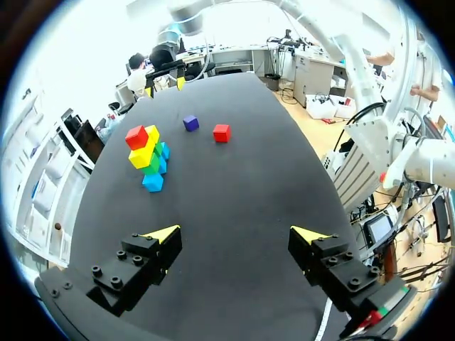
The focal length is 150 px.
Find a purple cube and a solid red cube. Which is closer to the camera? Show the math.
Purple cube: pixel (190, 121), depth ≈ 36.6 cm
Solid red cube: pixel (222, 131), depth ≈ 32.5 cm
Depths: 32.5 < 36.6
Closer to the camera: solid red cube
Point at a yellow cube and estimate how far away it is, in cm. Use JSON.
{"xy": [139, 156], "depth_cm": 22.0}
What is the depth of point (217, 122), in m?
0.399
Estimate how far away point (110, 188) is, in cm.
29.8
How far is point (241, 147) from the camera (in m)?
0.329
